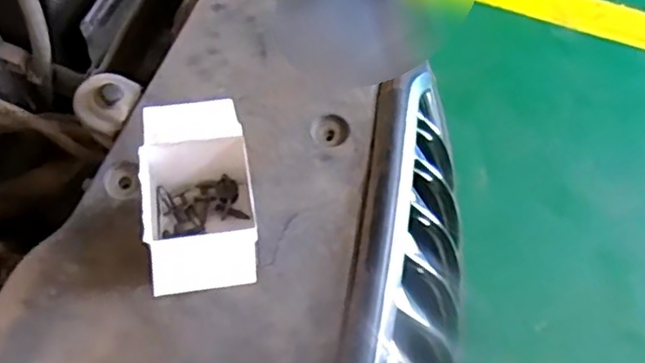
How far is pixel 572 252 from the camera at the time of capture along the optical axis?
1394mm

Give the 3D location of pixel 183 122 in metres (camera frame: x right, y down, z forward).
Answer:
(-0.097, -0.042, 0.459)

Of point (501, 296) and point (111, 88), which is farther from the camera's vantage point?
point (501, 296)

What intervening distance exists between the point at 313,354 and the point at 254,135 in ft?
0.61

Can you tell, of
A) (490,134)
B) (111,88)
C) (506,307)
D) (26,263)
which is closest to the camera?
(26,263)

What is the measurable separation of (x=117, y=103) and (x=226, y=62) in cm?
9.8

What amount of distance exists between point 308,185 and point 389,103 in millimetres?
104

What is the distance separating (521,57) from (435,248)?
3.506 feet

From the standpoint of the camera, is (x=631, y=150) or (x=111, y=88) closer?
(x=111, y=88)

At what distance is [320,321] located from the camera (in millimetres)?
479

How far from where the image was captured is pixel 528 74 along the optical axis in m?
1.53

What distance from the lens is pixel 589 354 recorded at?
51.70 inches

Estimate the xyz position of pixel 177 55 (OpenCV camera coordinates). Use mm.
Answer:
(-126, -110, 572)

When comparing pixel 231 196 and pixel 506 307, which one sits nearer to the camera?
pixel 231 196

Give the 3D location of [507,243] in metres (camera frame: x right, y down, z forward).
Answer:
(0.385, 0.129, 1.370)

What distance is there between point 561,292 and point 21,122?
110.2 cm

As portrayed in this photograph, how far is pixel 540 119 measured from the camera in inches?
58.79

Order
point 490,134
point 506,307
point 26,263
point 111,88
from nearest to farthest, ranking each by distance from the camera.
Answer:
point 26,263, point 111,88, point 506,307, point 490,134

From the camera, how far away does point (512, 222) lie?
1395 mm

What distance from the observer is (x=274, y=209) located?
51.0cm

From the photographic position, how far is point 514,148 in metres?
1.46

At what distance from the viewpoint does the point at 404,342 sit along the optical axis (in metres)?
0.52

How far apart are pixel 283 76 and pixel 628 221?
1.12 meters
